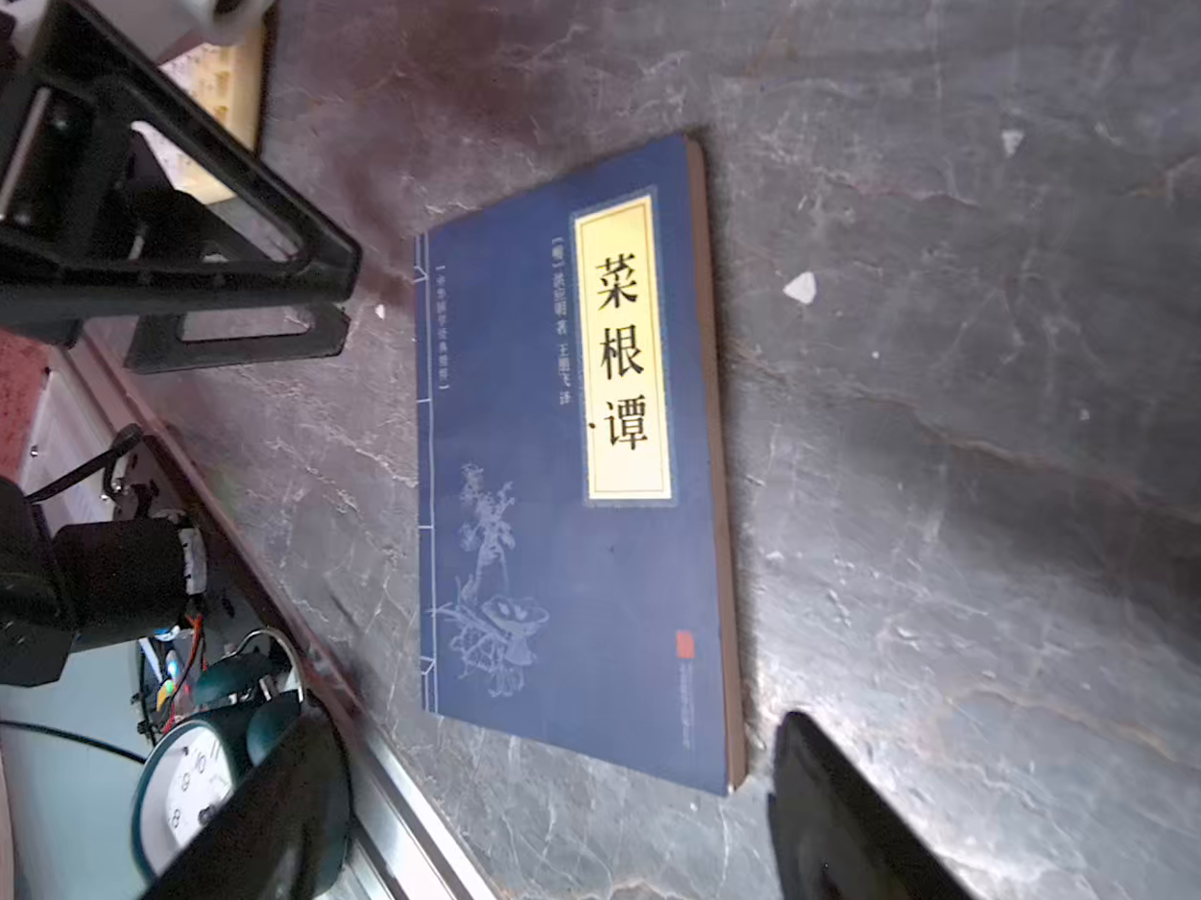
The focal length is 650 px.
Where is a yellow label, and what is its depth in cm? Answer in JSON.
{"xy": [619, 291], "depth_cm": 21.9}
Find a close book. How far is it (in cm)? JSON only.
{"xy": [574, 531], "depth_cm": 22.5}
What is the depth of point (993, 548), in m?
0.162
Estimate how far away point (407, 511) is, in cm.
28.8
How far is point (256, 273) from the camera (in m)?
0.158
